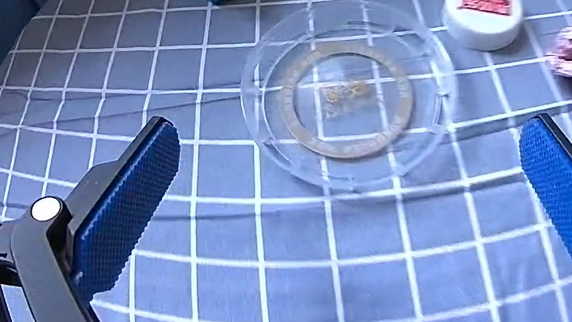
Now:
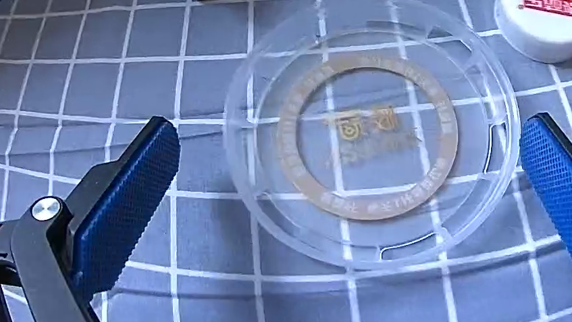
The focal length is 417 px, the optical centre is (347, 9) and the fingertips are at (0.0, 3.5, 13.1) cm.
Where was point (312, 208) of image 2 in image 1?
[302, 149]
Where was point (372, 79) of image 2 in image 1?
[349, 60]
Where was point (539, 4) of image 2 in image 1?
[475, 6]
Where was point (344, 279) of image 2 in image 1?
[322, 200]
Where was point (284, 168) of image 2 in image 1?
[284, 121]
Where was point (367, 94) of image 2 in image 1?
[344, 70]
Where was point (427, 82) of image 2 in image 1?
[389, 63]
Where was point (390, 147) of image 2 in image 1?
[361, 107]
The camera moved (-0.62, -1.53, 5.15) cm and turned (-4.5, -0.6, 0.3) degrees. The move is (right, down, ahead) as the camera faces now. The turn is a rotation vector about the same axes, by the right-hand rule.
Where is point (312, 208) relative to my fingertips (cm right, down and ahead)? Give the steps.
Same point in image 1: (302, 149)
Lens distortion: too large to triangulate
Depth by eye ≈ 11.3 cm
Right of the camera ≈ -1.0 cm
Down from the camera ≈ 5.9 cm
From the fingertips = (right, down, depth) − fingertips = (-1.0, 5.9, 11.3) − (0.0, 3.5, 13.1) = (-1.0, 2.4, -1.8) cm
Is that point where the fingertips would close? no
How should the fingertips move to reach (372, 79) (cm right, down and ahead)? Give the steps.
Same point in image 1: (349, 60)
Lens distortion: small
With the camera's turn undone = (349, 60) rotated by (4.5, 0.6, -0.3) degrees = (354, 27)
Shift in y = 27 − 79 = -52 px
Pixels from centre = 27 − 9 = 18 px
Depth = (focal length × move down − pixels from centre × move ahead) ÷ shift = (417 × (-1.53) − 18 × 5.15) ÷ (-52) = (-638.01 − 92.7) ÷ (-52) = -730.71 ÷ (-52) = 14.1 cm
Right of the camera = (x − centre x) × depth ÷ focal length = (372 − 347) × 14.1 ÷ 417 = 0.8 cm
Down from the camera = (y − centre y) × depth ÷ focal length = (79 − 9) × 14.1 ÷ 417 = 2.4 cm
From the fingertips = (right, down, depth) − fingertips = (0.8, 2.4, 14.1) − (0.0, 3.5, 13.1) = (0.8, -1.1, 1.0) cm
Is that point where the fingertips would close? maybe
